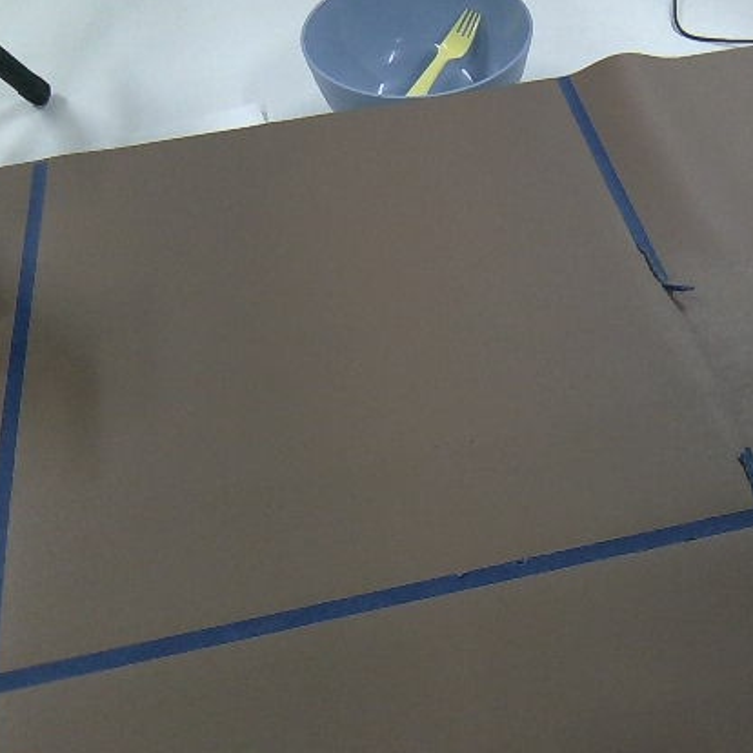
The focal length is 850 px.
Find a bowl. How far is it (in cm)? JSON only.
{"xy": [371, 37], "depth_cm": 77.4}
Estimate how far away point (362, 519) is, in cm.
45.0
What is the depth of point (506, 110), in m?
0.641
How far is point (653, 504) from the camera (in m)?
0.449
